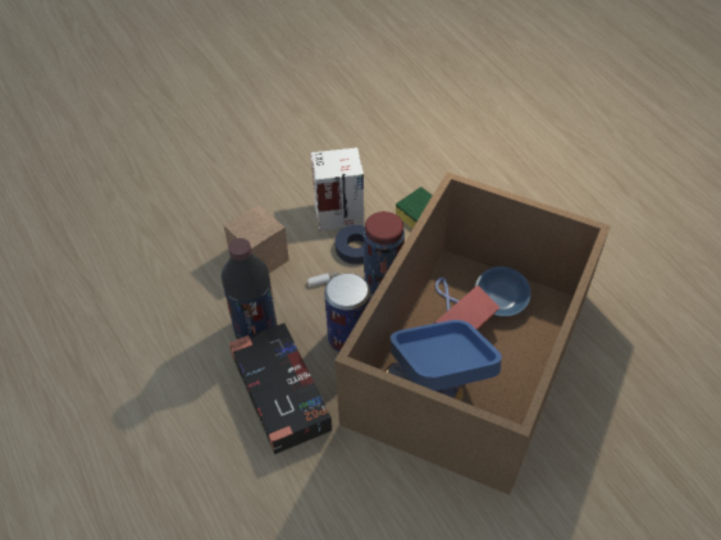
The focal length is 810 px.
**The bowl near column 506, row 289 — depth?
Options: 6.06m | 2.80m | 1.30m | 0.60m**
1.30m

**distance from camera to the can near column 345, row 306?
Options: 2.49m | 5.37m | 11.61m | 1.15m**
1.15m

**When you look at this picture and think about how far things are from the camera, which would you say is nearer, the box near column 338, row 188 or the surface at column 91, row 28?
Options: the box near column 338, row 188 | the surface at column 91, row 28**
the box near column 338, row 188

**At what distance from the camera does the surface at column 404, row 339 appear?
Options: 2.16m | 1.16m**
1.16m

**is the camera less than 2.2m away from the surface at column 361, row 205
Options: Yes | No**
Yes

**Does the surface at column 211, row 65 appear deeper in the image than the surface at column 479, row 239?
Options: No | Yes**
Yes

